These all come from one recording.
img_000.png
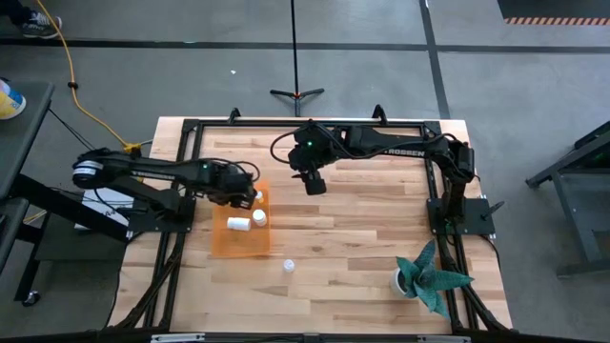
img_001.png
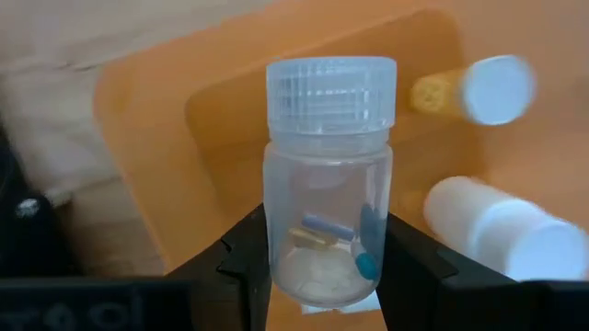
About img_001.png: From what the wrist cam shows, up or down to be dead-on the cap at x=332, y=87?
up
